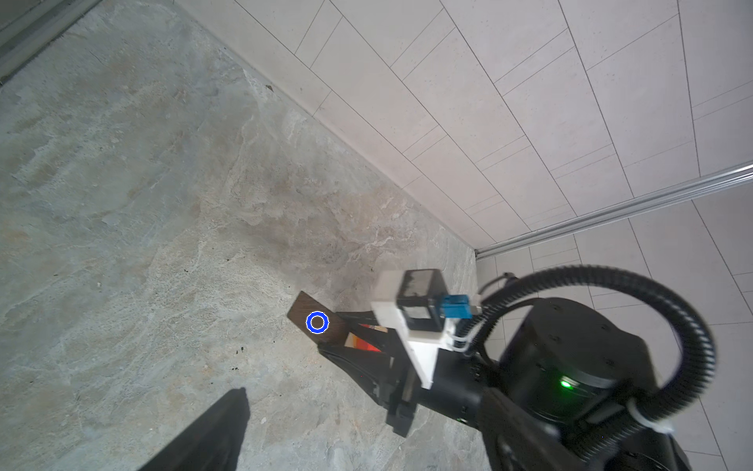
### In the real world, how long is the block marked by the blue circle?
approx. 63 mm

